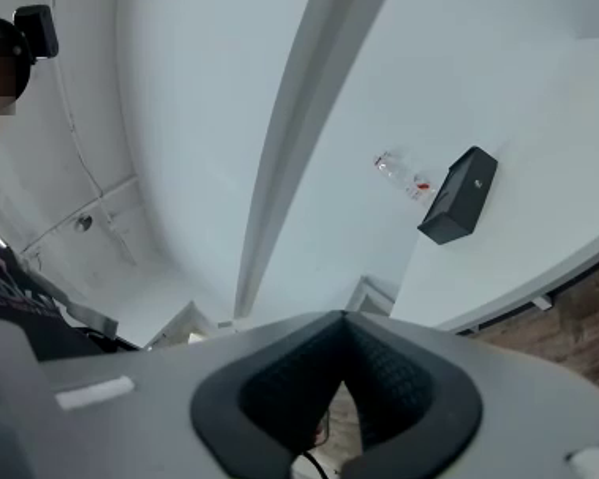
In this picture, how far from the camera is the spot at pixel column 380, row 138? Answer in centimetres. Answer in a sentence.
Along the camera's viewing axis, the spot at pixel column 380, row 138 is 78.3 cm out.
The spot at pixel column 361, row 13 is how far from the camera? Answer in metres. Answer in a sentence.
The camera is separated from the spot at pixel column 361, row 13 by 0.533 m.
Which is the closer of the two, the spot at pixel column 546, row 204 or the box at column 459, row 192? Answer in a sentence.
Looking at the spot at pixel column 546, row 204 and the box at column 459, row 192, the camera sits closer to the spot at pixel column 546, row 204.
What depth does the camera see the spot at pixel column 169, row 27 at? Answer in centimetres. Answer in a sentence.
In this image, the depth of the spot at pixel column 169, row 27 is roughly 88.3 cm.
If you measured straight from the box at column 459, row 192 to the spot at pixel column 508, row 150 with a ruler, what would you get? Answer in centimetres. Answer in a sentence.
The distance from the box at column 459, row 192 to the spot at pixel column 508, row 150 is 21.3 cm.
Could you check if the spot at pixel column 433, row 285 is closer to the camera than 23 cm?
no
